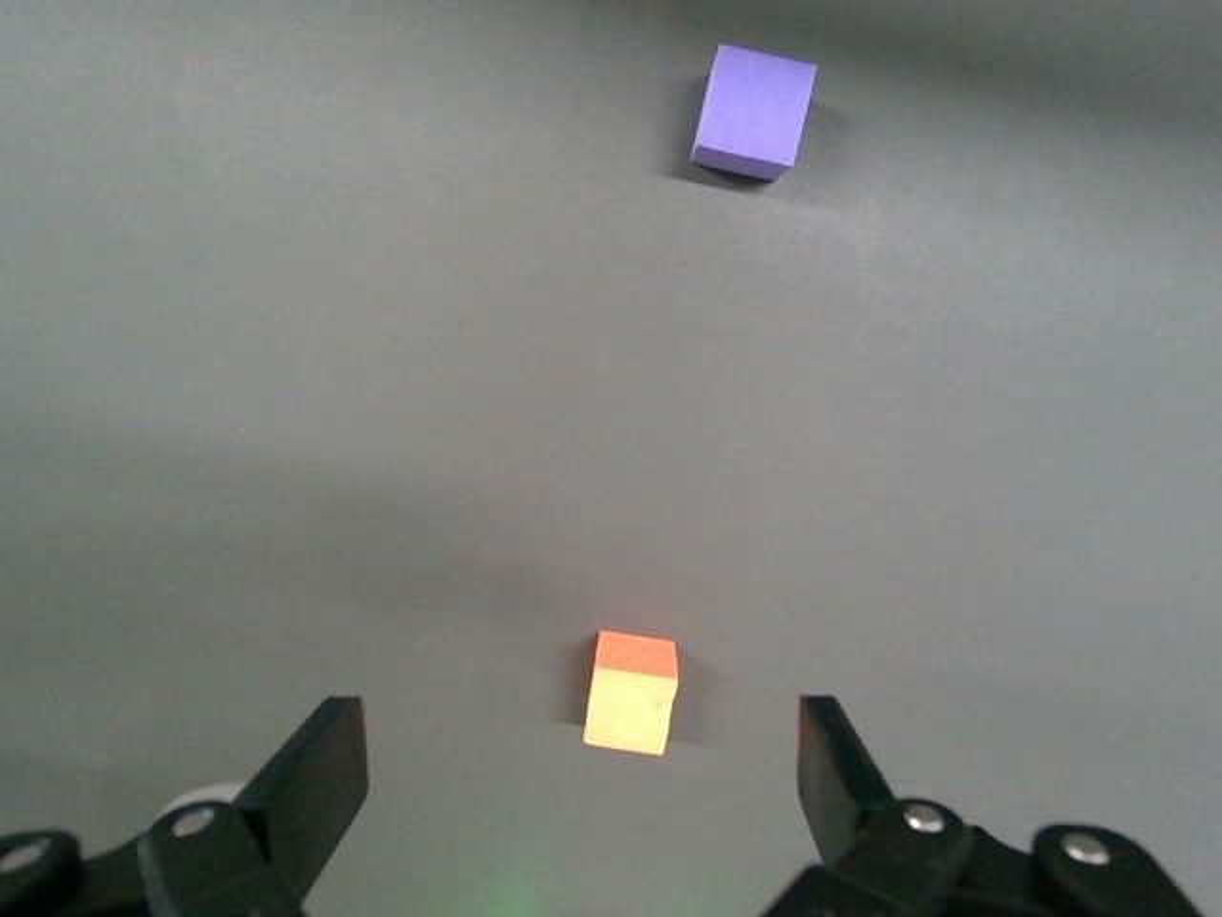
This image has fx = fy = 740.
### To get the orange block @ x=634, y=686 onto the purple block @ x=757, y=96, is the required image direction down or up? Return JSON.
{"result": "up"}

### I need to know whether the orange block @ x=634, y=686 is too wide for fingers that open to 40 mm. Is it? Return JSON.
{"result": true}

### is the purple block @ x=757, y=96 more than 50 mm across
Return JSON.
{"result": true}

